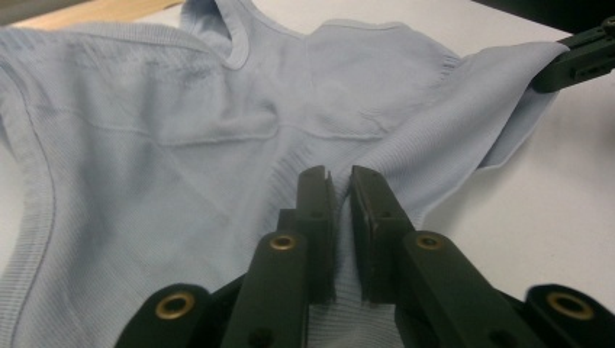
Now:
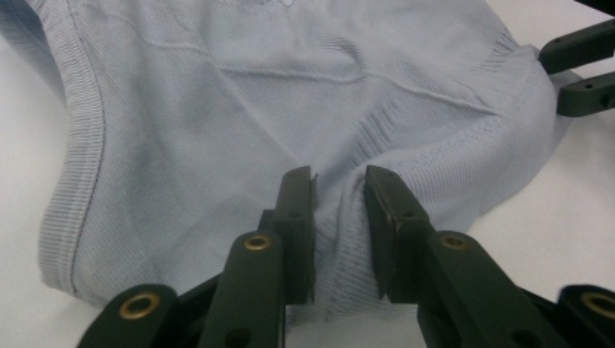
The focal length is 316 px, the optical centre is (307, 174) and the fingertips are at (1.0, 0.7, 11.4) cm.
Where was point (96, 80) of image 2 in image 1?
[48, 169]
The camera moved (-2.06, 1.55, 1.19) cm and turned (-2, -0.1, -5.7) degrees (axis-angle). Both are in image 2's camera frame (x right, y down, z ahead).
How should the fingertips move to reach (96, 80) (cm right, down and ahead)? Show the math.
In image 1: (48, 169)
Lens distortion: small
Corrected for the turn = (48, 169) rotated by (2, 0.1, 5.7) degrees = (51, 132)
Shift in y = 132 − 80 = 52 px
Pixels from centre = 132 − 174 = -42 px
Depth = (focal length × move down − pixels from centre × move ahead) ÷ shift = (316 × 1.55 − (-42) × 1.19) ÷ 52 = (489.8 − (-49.98)) ÷ 52 = 539.78 ÷ 52 = 10.4 cm
Right of the camera = (x − centre x) × depth ÷ focal length = (96 − 307) × 10.4 ÷ 316 = -6.9 cm
Down from the camera = (y − centre y) × depth ÷ focal length = (80 − 174) × 10.4 ÷ 316 = -3.1 cm
Offset = (right, down, depth) − fingertips = (-6.9, -3.1, 10.4) − (1.0, 0.7, 11.4) = (-7.9, -3.8, -1.0) cm
Between the fingers? no
